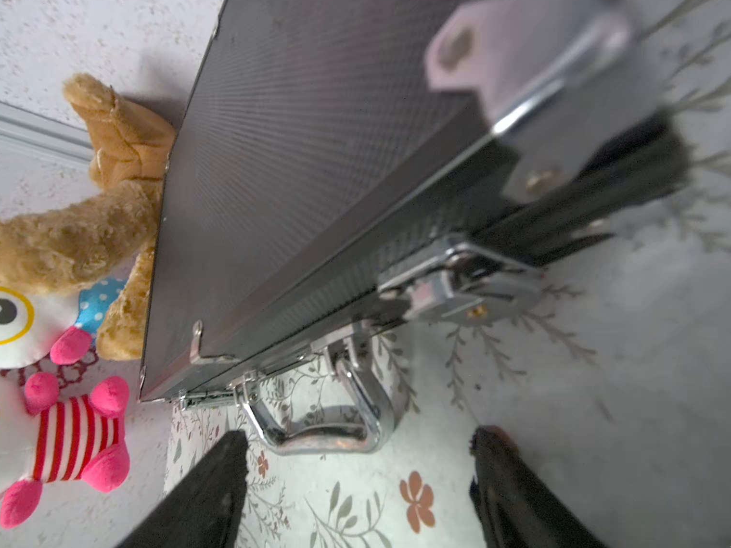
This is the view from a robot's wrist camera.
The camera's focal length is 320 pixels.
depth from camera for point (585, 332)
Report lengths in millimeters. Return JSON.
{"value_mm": 86}
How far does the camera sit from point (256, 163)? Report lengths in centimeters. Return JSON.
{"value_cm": 11.0}
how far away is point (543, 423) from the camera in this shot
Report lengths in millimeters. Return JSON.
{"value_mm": 90}
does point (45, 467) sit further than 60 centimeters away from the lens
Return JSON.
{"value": false}
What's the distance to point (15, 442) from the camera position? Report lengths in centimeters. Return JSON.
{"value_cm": 30.9}
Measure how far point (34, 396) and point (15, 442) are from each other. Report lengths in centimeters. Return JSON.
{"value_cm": 4.0}
